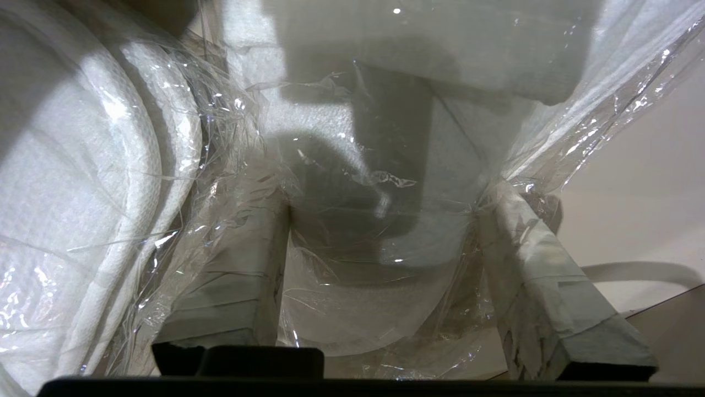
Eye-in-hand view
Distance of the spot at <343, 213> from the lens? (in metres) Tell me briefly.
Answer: The spot at <343, 213> sits about 0.132 meters away.
